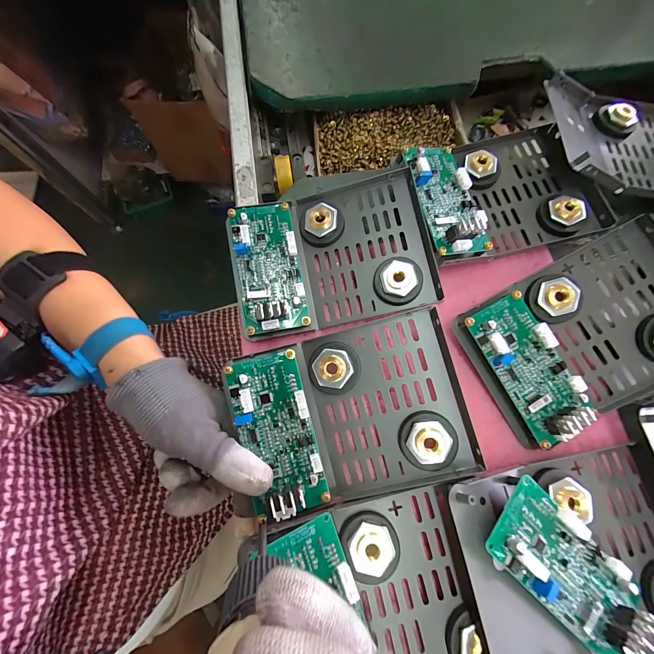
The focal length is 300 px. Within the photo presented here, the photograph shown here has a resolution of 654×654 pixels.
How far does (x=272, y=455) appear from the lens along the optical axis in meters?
0.207

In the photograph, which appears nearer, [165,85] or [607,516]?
[607,516]

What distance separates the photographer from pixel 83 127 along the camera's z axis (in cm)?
81.4

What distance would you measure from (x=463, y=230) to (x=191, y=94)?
100.6 cm

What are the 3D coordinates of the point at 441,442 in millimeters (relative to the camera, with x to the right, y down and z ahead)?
(76, 77, 202)

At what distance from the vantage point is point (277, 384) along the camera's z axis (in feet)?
0.705

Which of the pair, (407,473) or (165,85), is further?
(165,85)

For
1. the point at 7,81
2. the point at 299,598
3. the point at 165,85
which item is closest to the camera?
the point at 299,598

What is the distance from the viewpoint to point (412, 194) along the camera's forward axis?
253 millimetres

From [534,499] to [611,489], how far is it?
76mm

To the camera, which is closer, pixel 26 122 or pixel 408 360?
pixel 408 360

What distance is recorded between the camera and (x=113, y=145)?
3.372 ft

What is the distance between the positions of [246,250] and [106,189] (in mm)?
1115

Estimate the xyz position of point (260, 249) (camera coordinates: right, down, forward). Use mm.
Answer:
(-54, -63, 247)

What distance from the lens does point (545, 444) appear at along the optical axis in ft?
0.702

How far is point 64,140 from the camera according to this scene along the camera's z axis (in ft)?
2.943

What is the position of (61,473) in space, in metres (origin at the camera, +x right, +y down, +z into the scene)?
(-0.190, 0.105, 0.217)

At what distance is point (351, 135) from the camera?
1.175 feet

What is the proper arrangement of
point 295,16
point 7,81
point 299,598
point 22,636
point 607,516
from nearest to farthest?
1. point 299,598
2. point 22,636
3. point 607,516
4. point 295,16
5. point 7,81

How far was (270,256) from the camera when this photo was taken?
9.75 inches

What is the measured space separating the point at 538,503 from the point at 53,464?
0.323 m

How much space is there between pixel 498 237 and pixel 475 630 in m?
0.283

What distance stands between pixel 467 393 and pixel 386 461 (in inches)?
3.33
